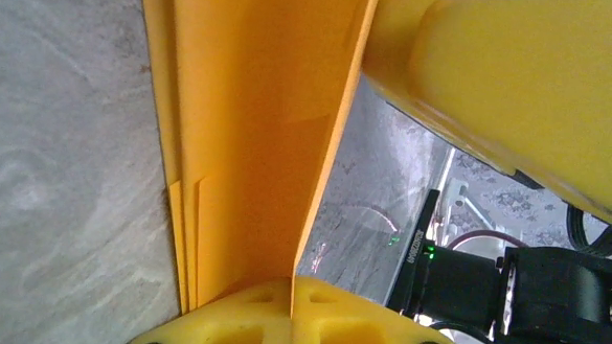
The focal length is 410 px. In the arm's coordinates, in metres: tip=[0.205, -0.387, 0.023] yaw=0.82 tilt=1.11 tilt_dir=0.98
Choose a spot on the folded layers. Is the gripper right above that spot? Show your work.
Folded layers: pixel (257, 83)
Spot straight below the gripper: (248, 287)
Gap right in the picture ≈ -0.007 m (measured parallel to the ground, though from here the point appears right of the landing spot)
Gap up in the picture ≈ 0.050 m
Picture right, in the arm's axes = (cos(yaw), sin(yaw)) = (cos(0.82), sin(0.82)) = (0.682, 0.731)
Picture up, in the arm's axes = (-sin(yaw), cos(yaw)) = (-0.731, 0.682)
Move = gap right × picture right + gap up × picture up = -0.007 × (0.682, 0.731) + 0.050 × (-0.731, 0.682) = (-0.041, 0.029) m
New position = tip + move = (0.205, -0.387) + (-0.041, 0.029) = (0.164, -0.358) m
Distance to move = √((-0.041)² + 0.029²) = 0.050 m
Lined up (within 0.02 m)? 0.050 ≥ 0.02, so no
